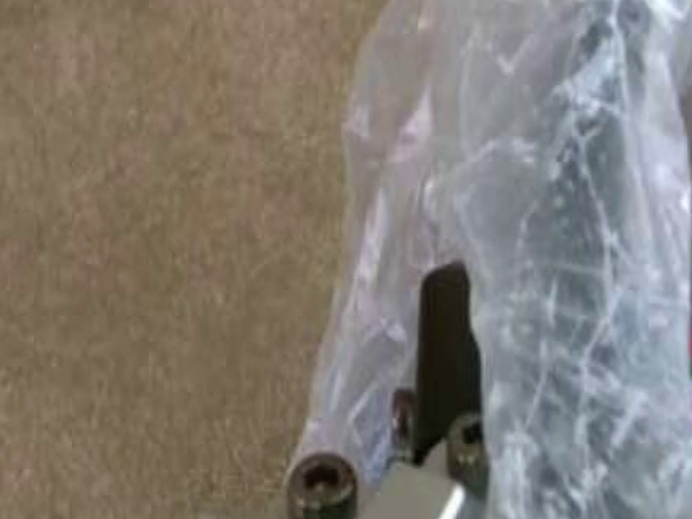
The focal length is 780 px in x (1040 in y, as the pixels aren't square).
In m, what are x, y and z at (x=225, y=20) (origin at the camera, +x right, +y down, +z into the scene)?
(-0.082, -0.126, 0.566)

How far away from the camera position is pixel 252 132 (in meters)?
0.540

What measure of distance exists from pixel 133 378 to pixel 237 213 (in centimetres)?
10.1

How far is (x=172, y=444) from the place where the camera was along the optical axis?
0.465 metres

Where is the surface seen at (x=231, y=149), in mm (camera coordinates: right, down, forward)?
(-73, -54, 533)

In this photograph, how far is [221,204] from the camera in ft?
1.705

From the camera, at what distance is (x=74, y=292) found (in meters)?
0.489

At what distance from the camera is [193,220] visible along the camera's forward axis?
0.513 metres

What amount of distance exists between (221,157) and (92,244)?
8.9 centimetres

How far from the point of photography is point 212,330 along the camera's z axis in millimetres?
491

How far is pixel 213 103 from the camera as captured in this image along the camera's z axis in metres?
0.543

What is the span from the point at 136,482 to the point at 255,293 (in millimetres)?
108

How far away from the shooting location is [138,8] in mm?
559

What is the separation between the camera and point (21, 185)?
50.7 cm

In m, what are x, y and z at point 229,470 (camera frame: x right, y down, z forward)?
(-0.064, 0.090, 0.464)
